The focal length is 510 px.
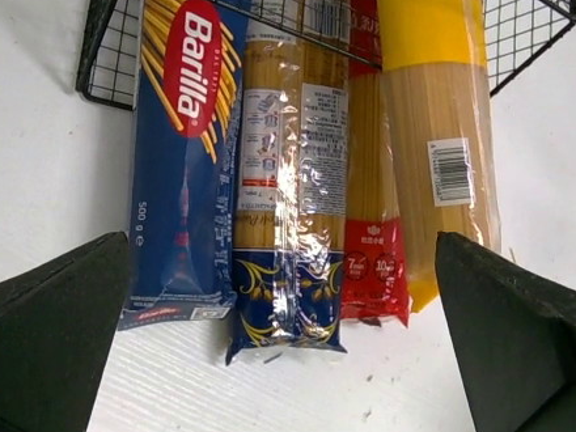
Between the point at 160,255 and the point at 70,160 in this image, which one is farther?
the point at 70,160

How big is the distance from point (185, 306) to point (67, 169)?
0.103 meters

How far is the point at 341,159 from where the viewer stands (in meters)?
0.346

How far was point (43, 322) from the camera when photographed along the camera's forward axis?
0.340ft

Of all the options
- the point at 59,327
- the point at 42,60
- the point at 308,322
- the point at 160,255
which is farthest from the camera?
the point at 308,322

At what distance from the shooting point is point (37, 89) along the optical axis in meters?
0.283

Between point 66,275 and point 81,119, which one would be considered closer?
point 66,275

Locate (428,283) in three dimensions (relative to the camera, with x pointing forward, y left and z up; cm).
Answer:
(29.7, -8.2, -3.9)

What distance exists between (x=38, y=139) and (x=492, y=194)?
262 mm

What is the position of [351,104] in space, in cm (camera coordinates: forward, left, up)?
(35.9, -4.5, 8.0)

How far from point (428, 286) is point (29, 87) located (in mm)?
252

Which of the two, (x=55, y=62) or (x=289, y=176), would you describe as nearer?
(x=55, y=62)

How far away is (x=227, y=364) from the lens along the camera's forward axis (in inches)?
12.87

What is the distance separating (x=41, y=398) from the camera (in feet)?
0.339

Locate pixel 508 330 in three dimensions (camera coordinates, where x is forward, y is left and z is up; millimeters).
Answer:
(100, -43, -22)

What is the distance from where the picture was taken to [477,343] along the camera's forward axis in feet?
0.385

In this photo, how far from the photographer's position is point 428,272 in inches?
11.65

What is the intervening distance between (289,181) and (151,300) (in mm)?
117

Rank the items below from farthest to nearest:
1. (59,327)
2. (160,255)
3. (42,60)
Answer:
1. (42,60)
2. (160,255)
3. (59,327)

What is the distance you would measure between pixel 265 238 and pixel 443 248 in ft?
0.616

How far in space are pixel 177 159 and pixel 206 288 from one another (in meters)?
0.071

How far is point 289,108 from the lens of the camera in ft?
1.089

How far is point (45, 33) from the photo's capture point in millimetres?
286
